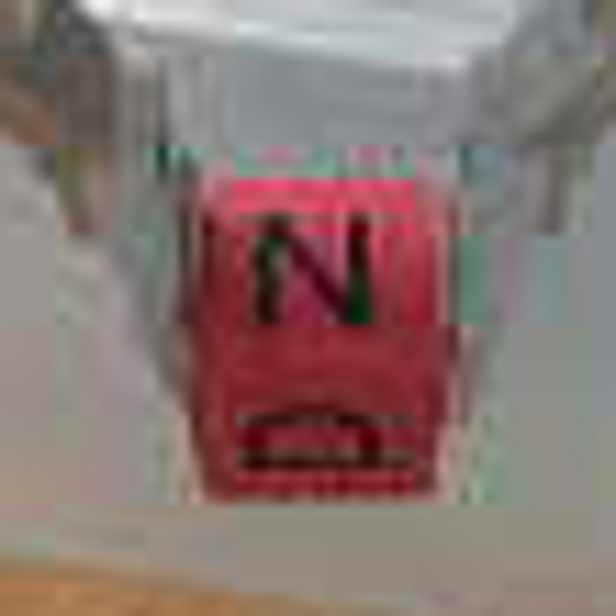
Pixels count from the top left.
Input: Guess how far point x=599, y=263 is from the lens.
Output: 0.332 m.
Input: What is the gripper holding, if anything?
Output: It is holding a red block with dark letters on it.
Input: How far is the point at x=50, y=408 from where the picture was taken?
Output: 0.402 m.
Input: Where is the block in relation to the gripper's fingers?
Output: The block is between the two fingers.
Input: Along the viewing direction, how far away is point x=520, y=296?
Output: 0.343 m.
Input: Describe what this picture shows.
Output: A close-up, blurry view shows a red block with dark letters on two of its faces, between two grey gripper fingers above a pale surface.
